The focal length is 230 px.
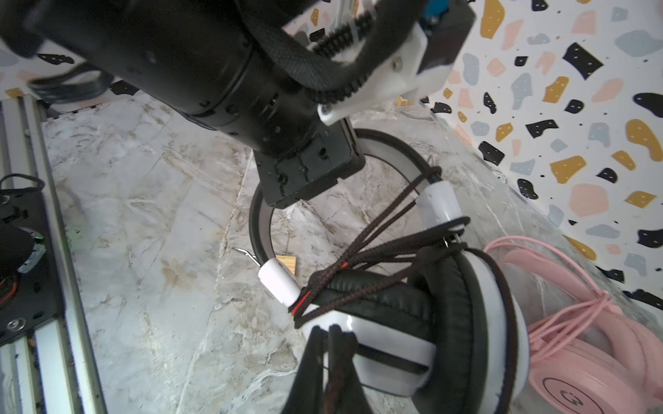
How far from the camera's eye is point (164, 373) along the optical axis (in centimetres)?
27.5

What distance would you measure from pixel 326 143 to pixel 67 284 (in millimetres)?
397

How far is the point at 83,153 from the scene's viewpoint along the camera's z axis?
0.393 metres

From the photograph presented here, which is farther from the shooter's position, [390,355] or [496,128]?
[496,128]

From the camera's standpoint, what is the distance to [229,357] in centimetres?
29.1

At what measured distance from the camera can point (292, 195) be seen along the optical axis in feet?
0.496

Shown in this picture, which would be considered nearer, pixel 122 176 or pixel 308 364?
pixel 308 364

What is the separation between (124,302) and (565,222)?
2.500 ft

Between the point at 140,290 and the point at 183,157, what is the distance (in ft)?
0.698

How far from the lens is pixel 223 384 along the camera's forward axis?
278 mm

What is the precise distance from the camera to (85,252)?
1.061 ft

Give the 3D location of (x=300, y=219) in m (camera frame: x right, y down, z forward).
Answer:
(-0.042, 0.023, 0.390)

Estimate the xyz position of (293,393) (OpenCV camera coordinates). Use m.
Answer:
(-0.009, 0.047, 0.062)

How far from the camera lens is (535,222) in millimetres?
453

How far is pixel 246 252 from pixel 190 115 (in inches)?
10.81

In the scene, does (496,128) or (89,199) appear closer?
(89,199)

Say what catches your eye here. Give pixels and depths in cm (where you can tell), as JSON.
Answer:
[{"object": "braided black cable", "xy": [323, 283]}, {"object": "white headset", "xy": [391, 344], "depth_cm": 12.5}]

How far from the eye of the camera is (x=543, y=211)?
486mm
